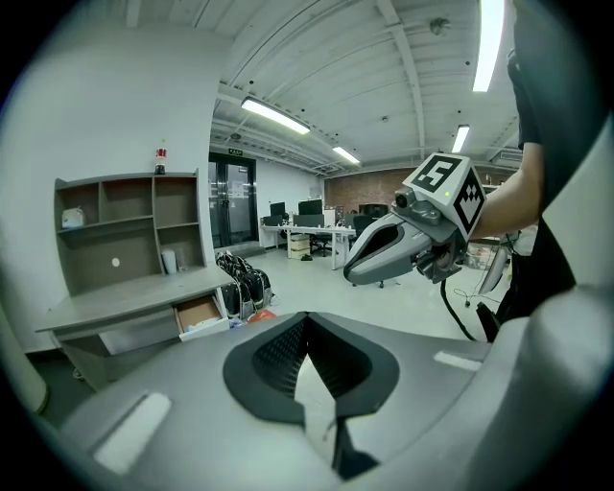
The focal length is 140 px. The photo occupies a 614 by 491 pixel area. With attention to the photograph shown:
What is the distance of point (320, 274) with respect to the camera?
2.461 m

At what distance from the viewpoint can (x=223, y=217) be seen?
337.5 cm

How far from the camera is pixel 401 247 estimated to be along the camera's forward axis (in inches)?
5.53

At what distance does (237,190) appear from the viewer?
11.701 ft

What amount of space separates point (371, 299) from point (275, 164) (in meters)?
4.488

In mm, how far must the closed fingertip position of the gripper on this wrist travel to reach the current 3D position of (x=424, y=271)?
163

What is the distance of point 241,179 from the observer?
11.821 feet

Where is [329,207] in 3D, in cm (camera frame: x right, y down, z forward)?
(43.6, -70.2, 271.5)

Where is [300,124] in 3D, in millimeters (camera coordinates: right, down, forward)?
(-98, -1928, 1929)

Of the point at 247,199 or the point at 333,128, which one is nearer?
the point at 333,128

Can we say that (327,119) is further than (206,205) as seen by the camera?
Yes

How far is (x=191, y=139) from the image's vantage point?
69.6 centimetres

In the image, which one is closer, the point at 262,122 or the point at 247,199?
the point at 262,122

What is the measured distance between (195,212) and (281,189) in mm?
3986

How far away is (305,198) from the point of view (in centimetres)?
518.5

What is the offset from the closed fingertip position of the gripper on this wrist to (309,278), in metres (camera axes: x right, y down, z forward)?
(0.033, 0.512, 2.204)

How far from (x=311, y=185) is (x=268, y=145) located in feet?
7.723

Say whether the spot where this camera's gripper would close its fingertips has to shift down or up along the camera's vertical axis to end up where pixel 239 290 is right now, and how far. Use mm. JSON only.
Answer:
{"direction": "down", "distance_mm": 399}

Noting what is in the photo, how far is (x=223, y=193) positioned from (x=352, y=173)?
174.08 inches

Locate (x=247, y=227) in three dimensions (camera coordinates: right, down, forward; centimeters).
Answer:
(-168.0, -45.8, 387.6)

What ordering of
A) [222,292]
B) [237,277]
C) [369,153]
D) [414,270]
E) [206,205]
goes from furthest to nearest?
1. [369,153]
2. [414,270]
3. [237,277]
4. [222,292]
5. [206,205]

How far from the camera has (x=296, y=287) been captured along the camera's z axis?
2039 mm

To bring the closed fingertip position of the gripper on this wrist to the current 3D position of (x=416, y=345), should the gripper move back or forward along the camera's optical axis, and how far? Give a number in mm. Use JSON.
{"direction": "back", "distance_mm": 63}

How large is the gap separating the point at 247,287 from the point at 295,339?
153.3cm

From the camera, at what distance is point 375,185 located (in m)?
4.576

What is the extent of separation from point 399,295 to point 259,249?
3343 mm

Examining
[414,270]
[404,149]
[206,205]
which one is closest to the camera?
[206,205]
